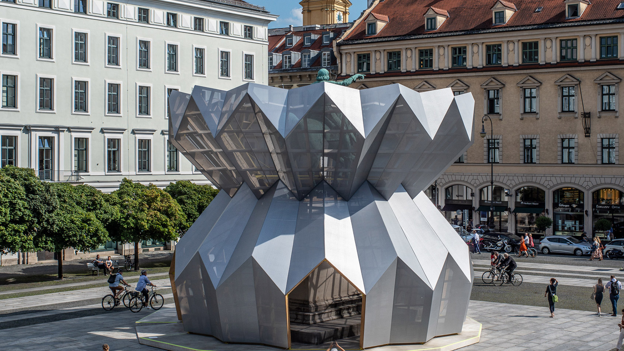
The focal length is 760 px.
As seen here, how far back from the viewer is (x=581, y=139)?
63.7m

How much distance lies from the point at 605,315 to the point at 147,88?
143 ft

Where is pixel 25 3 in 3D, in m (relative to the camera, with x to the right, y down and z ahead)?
(-20.56, -12.36, 55.14)

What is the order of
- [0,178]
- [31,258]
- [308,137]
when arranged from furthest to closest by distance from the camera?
[31,258] → [0,178] → [308,137]

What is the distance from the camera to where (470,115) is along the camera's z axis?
24.8 metres

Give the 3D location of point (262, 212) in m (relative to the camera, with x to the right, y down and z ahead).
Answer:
(-1.55, 1.18, 24.06)

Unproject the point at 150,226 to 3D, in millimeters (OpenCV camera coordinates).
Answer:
(-9796, 3085, 46751)

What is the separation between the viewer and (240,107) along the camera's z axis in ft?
72.7

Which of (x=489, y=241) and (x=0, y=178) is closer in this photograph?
(x=0, y=178)

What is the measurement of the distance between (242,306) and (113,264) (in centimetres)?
2859

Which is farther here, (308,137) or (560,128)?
(560,128)

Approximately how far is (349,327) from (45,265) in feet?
117

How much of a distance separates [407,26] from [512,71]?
40.9 feet

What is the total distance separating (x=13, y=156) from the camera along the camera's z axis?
54.9 metres

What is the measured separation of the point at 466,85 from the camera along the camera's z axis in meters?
69.1

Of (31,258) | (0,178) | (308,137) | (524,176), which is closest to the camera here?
(308,137)

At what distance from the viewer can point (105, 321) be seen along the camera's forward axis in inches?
1137

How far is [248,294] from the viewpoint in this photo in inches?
891

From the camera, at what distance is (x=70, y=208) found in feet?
139

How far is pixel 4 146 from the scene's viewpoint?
54.5 metres

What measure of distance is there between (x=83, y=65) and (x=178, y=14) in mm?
10157

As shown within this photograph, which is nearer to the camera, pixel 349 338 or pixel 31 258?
pixel 349 338

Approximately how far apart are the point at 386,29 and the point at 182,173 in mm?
25569
